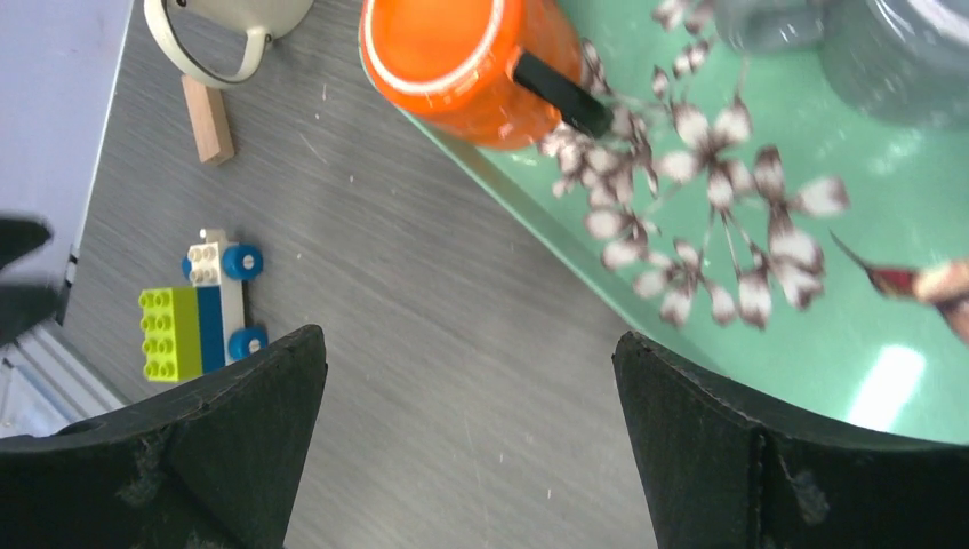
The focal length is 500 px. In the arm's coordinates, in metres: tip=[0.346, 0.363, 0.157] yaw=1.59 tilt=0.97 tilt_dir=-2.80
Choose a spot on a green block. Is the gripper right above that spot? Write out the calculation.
Green block: pixel (169, 303)
Spot straight below the gripper: (578, 317)
Gap right in the image ≈ -0.264 m
Gap up in the image ≈ 0.007 m
Image right, in the arm's axes = (cos(yaw), sin(yaw)) = (cos(1.59), sin(1.59)) = (-0.019, 1.000)
Image up, in the arm's axes = (-sin(yaw), cos(yaw)) = (-1.000, -0.019)
Move = gap right × image right + gap up × image up = -0.264 × (-0.019, 1.000) + 0.007 × (-1.000, -0.019) = (-0.002, -0.264) m
Target = tip + move = (0.346, 0.363) + (-0.002, -0.264) = (0.344, 0.099) m
Distance to move = √((-0.002)² + (-0.264)²) = 0.264 m
Lined up (within 0.02 m)? 0.264 ≥ 0.02, so no
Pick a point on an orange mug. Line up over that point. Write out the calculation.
Orange mug: pixel (472, 62)
Spot straight below the gripper: (578, 317)
Gap right in the image ≈ -0.021 m
Gap up in the image ≈ 0.109 m
Image right, in the arm's axes = (cos(yaw), sin(yaw)) = (cos(1.59), sin(1.59)) = (-0.019, 1.000)
Image up, in the arm's axes = (-sin(yaw), cos(yaw)) = (-1.000, -0.019)
Move = gap right × image right + gap up × image up = -0.021 × (-0.019, 1.000) + 0.109 × (-1.000, -0.019) = (-0.109, -0.023) m
Target = tip + move = (0.346, 0.363) + (-0.109, -0.023) = (0.237, 0.340) m
Distance to move = √((-0.109)² + (-0.023)²) = 0.111 m
Lined up before moving (within 0.02 m)? 0.111 ≥ 0.02, so no
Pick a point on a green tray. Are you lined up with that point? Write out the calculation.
Green tray: pixel (859, 357)
Spot straight below the gripper: (578, 317)
Gap right in the image ≈ 0.130 m
Gap up in the image ≈ -0.015 m
Image right, in the arm's axes = (cos(yaw), sin(yaw)) = (cos(1.59), sin(1.59)) = (-0.019, 1.000)
Image up, in the arm's axes = (-sin(yaw), cos(yaw)) = (-1.000, -0.019)
Move = gap right × image right + gap up × image up = 0.130 × (-0.019, 1.000) + (-0.015) × (-1.000, -0.019) = (0.013, 0.130) m
Target = tip + move = (0.346, 0.363) + (0.013, 0.130) = (0.359, 0.493) m
Distance to move = √(0.013² + 0.130²) = 0.131 m
Lined up (within 0.02 m)? 0.131 ≥ 0.02, so no
